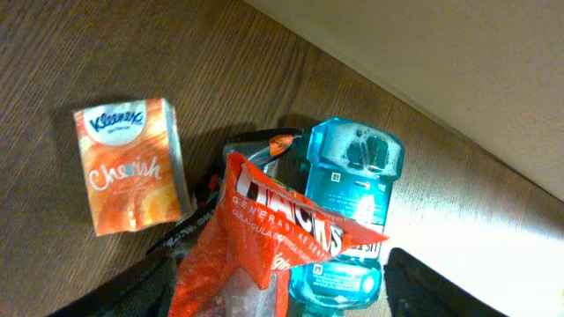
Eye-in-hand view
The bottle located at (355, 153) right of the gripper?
Yes
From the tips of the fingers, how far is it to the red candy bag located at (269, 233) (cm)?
2.8 centimeters
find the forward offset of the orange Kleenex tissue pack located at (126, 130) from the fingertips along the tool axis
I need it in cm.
7.4 centimeters
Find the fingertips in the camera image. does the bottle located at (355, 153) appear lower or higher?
Higher
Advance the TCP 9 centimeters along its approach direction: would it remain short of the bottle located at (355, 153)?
Yes
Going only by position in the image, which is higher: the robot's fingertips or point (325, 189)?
Point (325, 189)
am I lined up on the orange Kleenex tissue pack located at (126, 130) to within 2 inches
No
